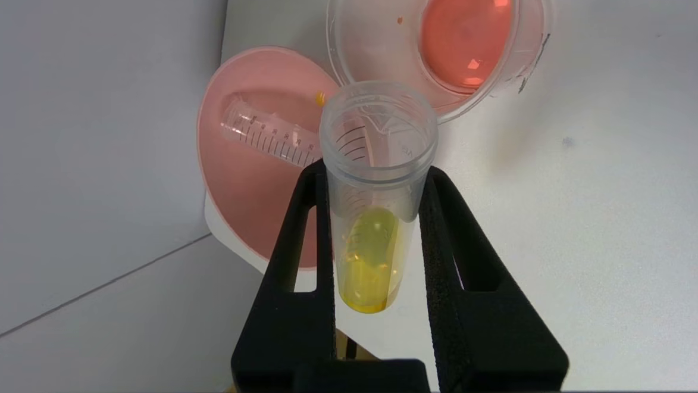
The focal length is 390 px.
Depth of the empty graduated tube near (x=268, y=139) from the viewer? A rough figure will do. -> Depth: 11 inches.
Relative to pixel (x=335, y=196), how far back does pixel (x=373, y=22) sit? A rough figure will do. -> 3 inches, approximately.
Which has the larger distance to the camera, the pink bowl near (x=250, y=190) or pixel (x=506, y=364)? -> That would be the pink bowl near (x=250, y=190).
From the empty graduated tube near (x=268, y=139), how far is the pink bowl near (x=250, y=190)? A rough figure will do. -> I get 2 inches.
